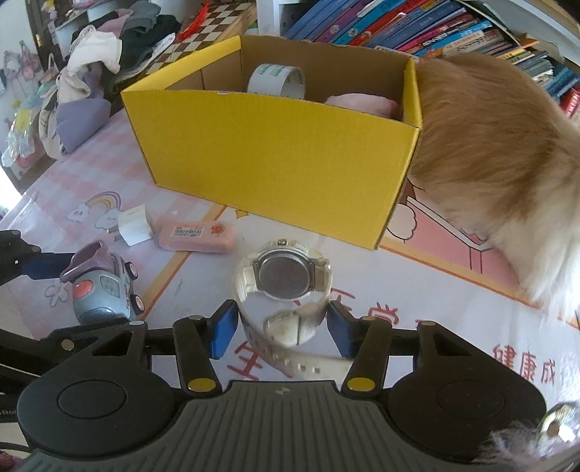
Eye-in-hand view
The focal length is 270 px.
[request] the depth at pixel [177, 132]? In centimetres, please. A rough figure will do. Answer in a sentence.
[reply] The camera is separated from pixel [177, 132] by 20 cm.
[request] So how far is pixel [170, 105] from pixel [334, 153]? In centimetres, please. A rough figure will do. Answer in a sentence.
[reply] The vector from pixel [170, 105] to pixel [334, 153] has a length of 13 cm.
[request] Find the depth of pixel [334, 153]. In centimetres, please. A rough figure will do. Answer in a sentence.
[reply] Pixel [334, 153] appears at a camera distance of 16 cm.
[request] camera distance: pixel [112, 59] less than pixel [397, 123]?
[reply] no
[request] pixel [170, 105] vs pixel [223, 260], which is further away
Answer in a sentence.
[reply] From the camera's viewpoint, the farther of pixel [170, 105] and pixel [223, 260] is pixel [223, 260].
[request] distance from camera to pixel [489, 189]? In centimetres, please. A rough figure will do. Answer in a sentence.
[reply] Pixel [489, 189] appears at a camera distance of 21 cm.
